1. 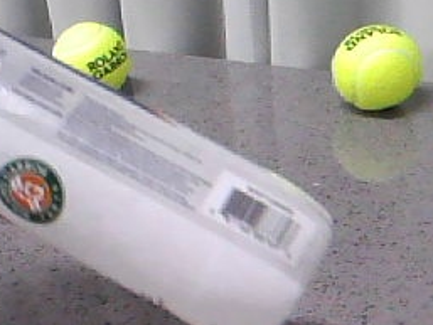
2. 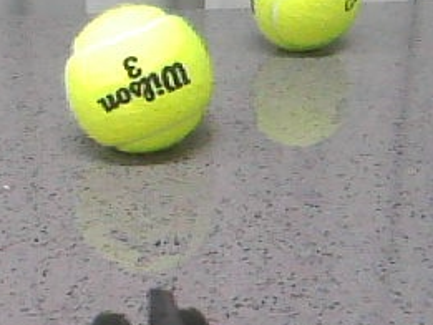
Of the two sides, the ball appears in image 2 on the left.
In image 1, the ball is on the right.
